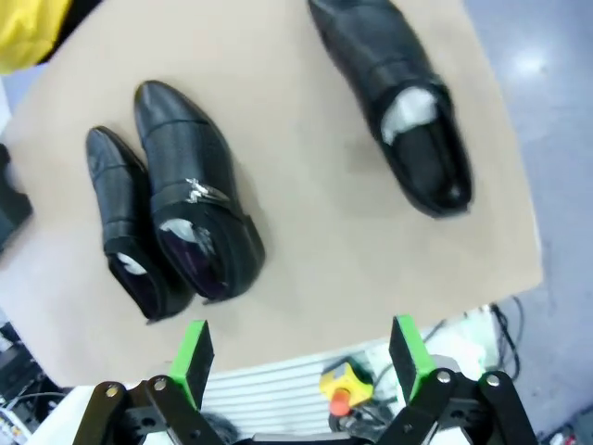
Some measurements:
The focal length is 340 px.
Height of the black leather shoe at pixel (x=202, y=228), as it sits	9.4 cm.
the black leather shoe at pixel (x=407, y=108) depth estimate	24.8 cm.
